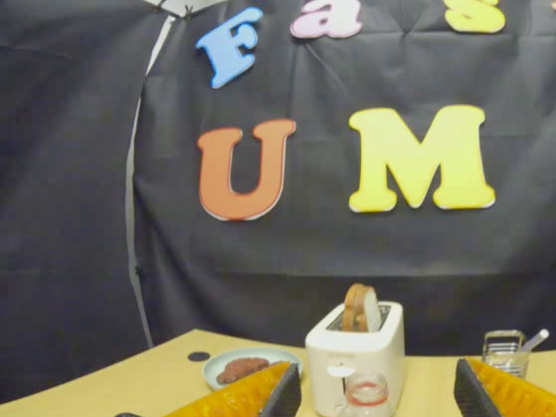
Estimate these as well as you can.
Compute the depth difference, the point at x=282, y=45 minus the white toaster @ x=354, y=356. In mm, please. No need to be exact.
555 mm
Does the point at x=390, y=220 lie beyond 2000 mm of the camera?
No
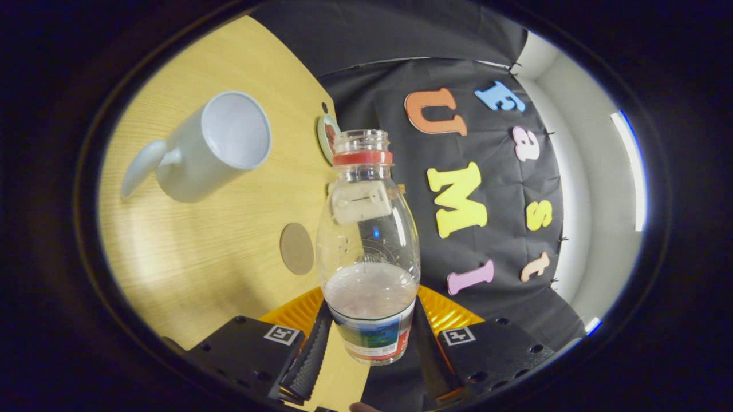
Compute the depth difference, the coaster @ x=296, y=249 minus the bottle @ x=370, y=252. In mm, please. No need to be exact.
218 mm
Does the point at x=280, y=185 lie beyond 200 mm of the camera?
Yes
